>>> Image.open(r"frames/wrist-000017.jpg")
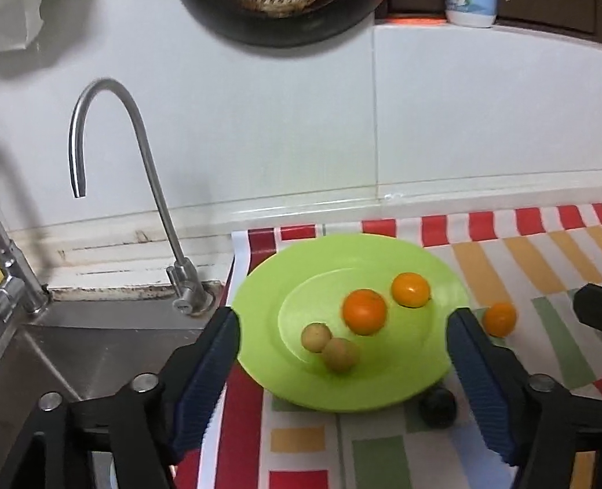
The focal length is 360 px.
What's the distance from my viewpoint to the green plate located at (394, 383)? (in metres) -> 0.246
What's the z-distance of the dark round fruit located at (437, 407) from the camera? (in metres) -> 0.215
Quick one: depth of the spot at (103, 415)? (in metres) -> 0.072
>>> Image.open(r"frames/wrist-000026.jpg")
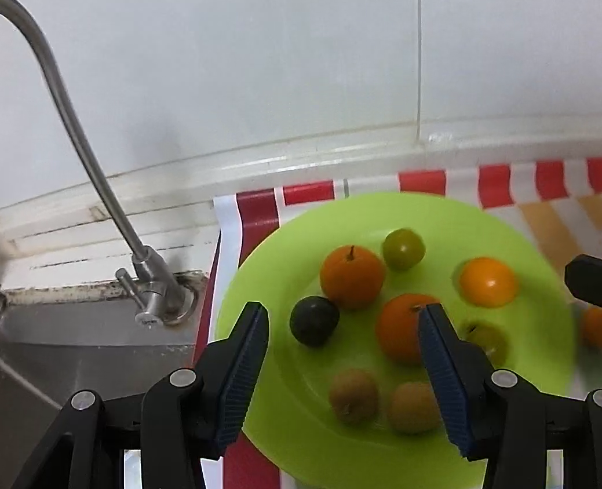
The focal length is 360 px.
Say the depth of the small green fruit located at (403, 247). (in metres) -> 0.225
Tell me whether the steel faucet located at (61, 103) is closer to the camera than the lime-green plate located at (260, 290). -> Yes.
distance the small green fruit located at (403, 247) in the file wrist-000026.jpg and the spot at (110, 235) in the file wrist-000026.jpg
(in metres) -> 0.270
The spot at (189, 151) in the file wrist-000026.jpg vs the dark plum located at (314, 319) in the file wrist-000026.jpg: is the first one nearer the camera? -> No.
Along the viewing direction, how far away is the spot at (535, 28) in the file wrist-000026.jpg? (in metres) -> 0.198
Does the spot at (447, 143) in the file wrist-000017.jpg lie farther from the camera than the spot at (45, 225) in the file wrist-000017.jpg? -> No.
